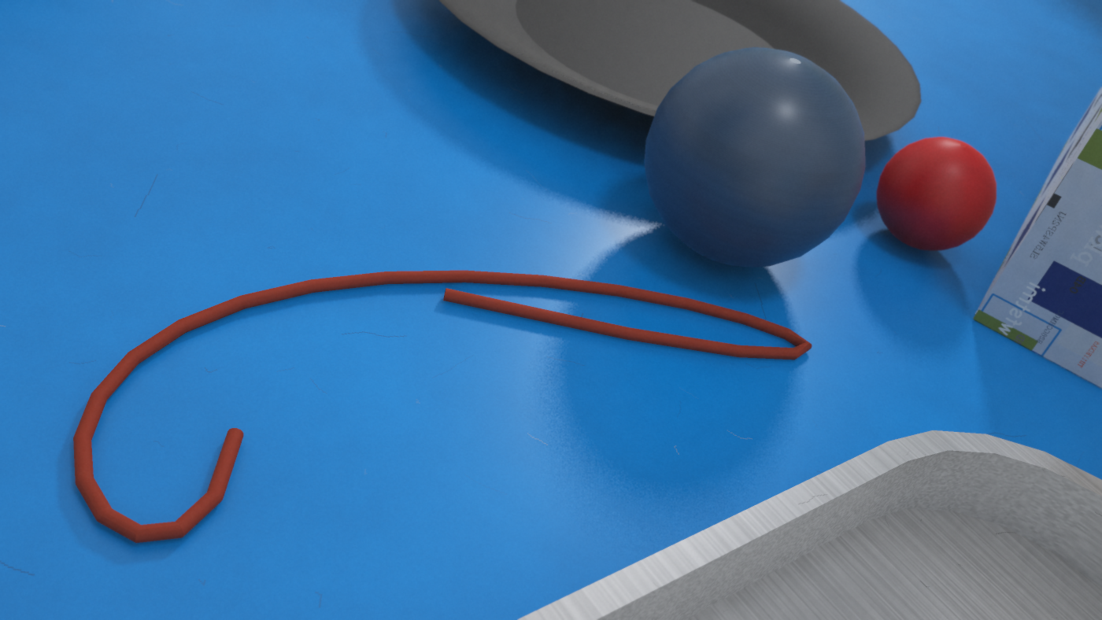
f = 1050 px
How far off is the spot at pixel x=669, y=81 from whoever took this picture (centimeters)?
42.5cm.
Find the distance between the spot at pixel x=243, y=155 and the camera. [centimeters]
31.3cm.
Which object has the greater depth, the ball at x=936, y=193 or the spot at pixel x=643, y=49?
The spot at pixel x=643, y=49.
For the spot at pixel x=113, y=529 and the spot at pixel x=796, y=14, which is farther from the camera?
The spot at pixel x=796, y=14.
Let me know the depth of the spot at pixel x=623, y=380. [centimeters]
27.7cm.
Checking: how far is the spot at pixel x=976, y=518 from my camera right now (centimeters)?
26.6cm.
